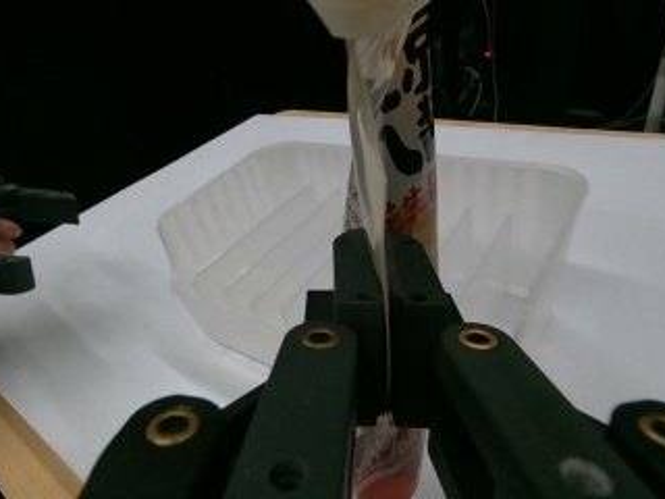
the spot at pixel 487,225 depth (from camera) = 28 cm.
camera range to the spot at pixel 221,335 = 30 cm.
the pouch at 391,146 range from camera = 10 cm.
